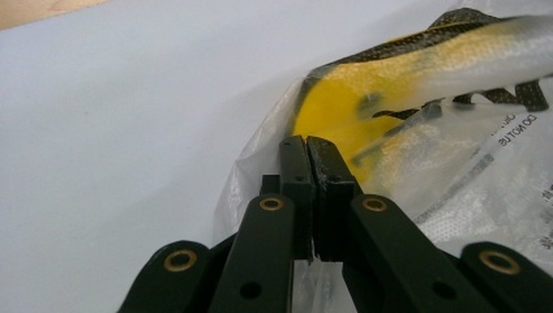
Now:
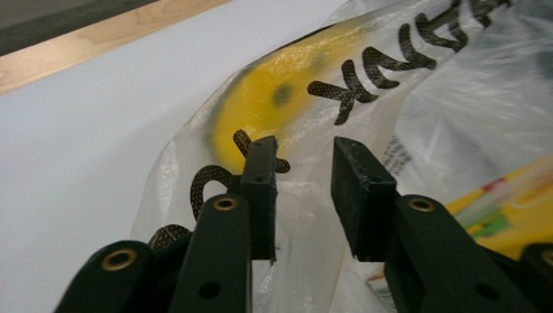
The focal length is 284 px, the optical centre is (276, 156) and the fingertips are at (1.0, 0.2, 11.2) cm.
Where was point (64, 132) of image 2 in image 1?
[123, 80]
